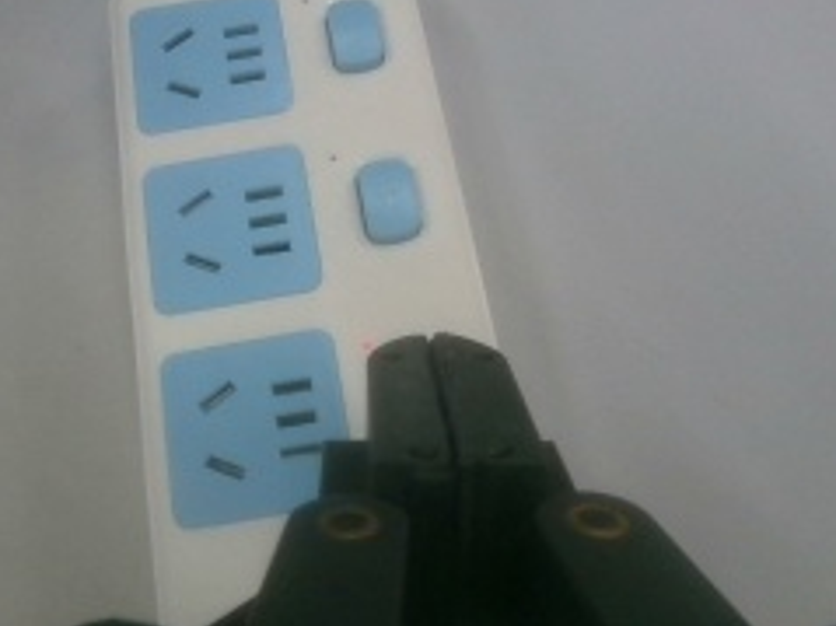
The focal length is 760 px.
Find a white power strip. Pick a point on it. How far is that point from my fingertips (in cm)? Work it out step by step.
Where the fingertips would meet: at (422, 390), depth ≈ 11.2 cm
White power strip: at (299, 232), depth ≈ 15.6 cm
Forward = object depth − fingertip depth = 15.6 − 11.2 = 4.4 cm
Right of the fingertips ≈ -2.2 cm
Down from the fingertips ≈ -3.0 cm
Total distance = √(forward² + right² + down²) = √(4.4² + (-2.2)² + (-3.0)²) = 5.8 cm
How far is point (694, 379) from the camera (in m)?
0.175
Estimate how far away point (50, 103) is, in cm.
20.1
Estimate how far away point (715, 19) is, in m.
0.202
